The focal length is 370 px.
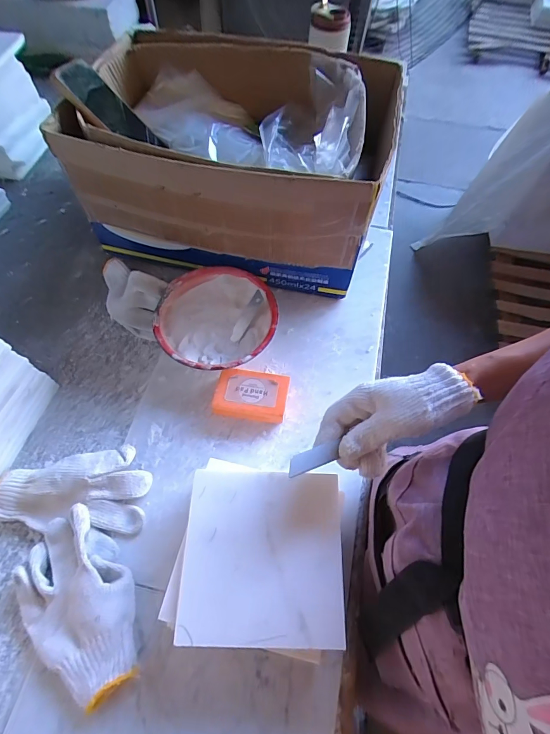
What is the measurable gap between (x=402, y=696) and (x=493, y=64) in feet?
7.191

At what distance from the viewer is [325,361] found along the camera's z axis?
0.534 m

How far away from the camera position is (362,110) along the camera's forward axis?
0.459 meters

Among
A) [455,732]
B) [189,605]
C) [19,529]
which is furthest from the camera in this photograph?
[19,529]

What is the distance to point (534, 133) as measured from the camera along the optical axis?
1.151 m

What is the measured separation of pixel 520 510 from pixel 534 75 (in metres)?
2.270

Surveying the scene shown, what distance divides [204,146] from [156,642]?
62.0 cm

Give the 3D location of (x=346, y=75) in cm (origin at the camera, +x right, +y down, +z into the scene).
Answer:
(9.4, -38.6, 49.0)

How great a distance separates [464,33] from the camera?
1468 millimetres

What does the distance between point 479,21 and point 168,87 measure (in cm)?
153.0

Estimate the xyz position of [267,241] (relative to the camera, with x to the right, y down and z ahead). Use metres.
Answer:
(-0.011, -0.168, 0.496)

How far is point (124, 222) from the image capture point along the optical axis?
530 millimetres

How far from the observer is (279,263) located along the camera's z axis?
0.529 metres

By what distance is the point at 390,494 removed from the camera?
37.4 cm

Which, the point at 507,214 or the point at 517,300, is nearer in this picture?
the point at 507,214

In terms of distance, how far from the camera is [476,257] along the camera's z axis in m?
1.347

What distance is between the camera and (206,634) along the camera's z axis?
327mm

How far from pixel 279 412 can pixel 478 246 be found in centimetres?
122.1

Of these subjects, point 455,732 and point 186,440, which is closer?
point 455,732

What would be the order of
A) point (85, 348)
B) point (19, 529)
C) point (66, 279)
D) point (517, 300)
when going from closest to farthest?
point (19, 529), point (85, 348), point (66, 279), point (517, 300)

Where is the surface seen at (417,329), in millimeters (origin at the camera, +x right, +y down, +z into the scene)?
(561, -148, 1456)

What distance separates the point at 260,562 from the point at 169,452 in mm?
182

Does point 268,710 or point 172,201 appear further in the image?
point 172,201
